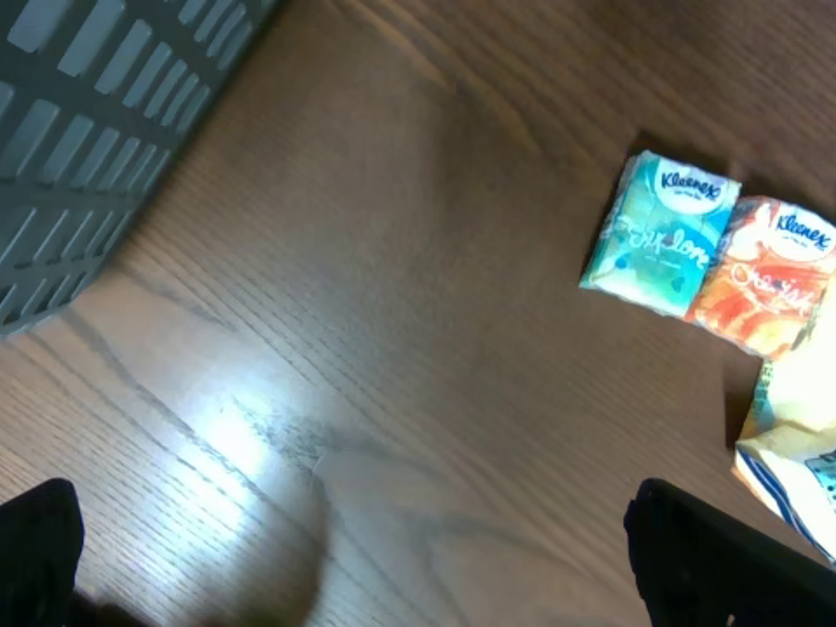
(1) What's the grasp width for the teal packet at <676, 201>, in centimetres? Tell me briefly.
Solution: 5.3 cm wide.
